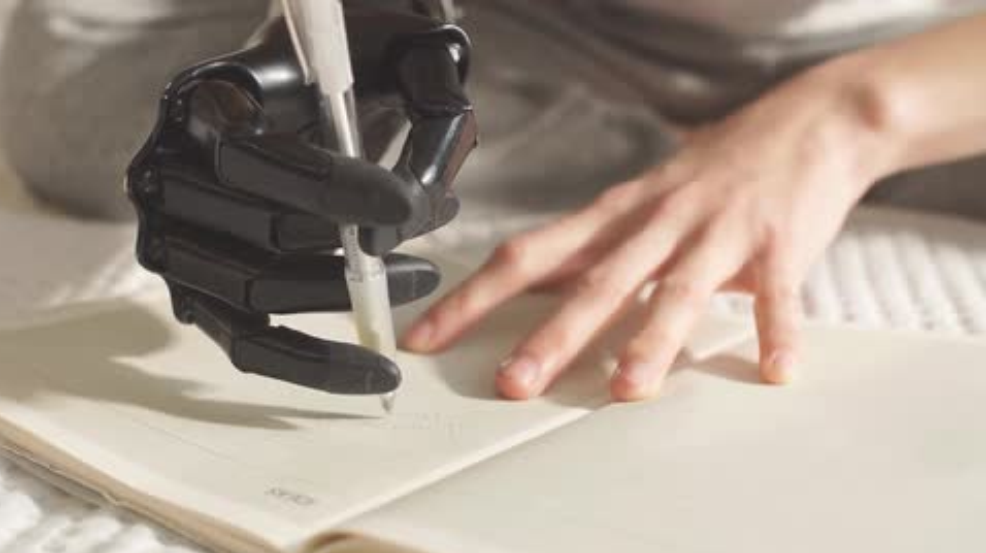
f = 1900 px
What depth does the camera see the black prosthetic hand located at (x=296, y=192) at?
48.0 centimeters
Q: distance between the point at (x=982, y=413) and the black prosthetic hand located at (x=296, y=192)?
20.1 centimeters
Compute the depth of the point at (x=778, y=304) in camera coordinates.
57.5 centimeters
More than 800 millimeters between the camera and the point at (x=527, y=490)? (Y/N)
N
